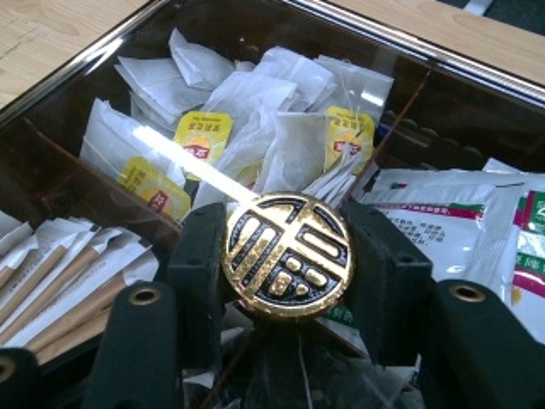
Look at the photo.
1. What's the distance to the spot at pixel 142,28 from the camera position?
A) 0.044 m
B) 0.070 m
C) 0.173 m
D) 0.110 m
C
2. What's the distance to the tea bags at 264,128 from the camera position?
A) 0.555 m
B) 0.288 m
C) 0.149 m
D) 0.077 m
C
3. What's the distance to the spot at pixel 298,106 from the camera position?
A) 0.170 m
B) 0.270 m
A
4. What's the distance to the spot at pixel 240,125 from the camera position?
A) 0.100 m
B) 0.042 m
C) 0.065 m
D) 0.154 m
D
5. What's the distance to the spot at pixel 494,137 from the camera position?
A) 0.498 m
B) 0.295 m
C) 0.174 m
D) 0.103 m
C
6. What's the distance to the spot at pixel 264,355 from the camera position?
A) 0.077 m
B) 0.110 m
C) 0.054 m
B
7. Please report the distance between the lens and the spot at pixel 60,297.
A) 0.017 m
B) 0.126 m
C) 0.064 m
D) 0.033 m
B
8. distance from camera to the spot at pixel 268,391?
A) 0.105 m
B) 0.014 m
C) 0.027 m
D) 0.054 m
A
